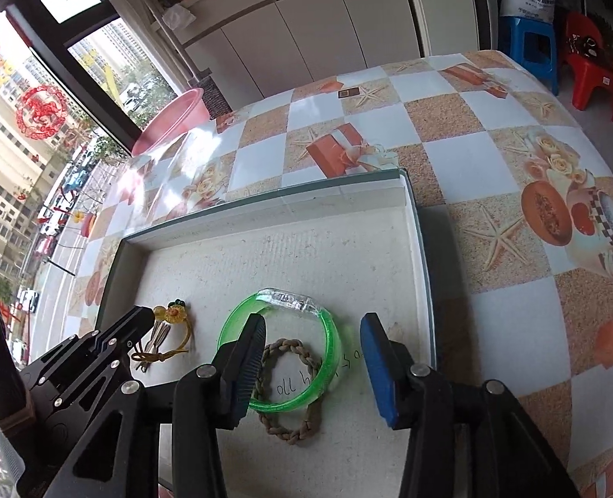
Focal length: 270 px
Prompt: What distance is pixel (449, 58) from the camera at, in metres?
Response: 0.249 metres from the camera.

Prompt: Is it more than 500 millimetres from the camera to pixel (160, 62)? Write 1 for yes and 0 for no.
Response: 1

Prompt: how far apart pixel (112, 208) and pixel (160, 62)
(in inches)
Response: About 46.0 inches apart.

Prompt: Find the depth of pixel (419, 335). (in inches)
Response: That's 5.1 inches.

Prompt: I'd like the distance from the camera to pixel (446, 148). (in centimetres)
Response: I'd estimate 18.3 centimetres.

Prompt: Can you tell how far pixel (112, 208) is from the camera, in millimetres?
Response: 364 millimetres from the camera.

